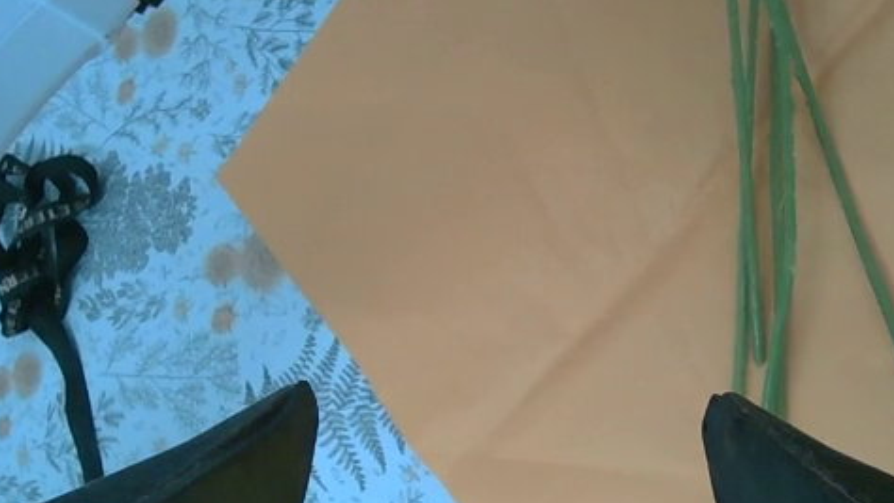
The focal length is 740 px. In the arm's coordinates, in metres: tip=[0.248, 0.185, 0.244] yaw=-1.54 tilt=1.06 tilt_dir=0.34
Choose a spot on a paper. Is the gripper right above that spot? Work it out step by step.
Paper: pixel (485, 172)
Going straight down, the gripper lands at: (747, 401)
Offset right in the image ≈ -0.142 m
Offset up in the image ≈ 0.130 m
Image right, in the arm's axes = (cos(yaw), sin(yaw)) = (cos(-1.54), sin(-1.54)) = (0.031, -1.000)
Image up, in the arm's axes = (-sin(yaw), cos(yaw)) = (1.000, 0.031)
Move = offset right × image right + offset up × image up = -0.142 × (0.031, -1.000) + 0.130 × (1.000, 0.031) = (0.126, 0.146) m
New position = tip + move = (0.248, 0.185) + (0.126, 0.146) = (0.374, 0.331) m
Length of the move = √(0.126² + 0.146²) = 0.193 m
Lined up (within 0.02 m)? 0.193 ≥ 0.02, so no
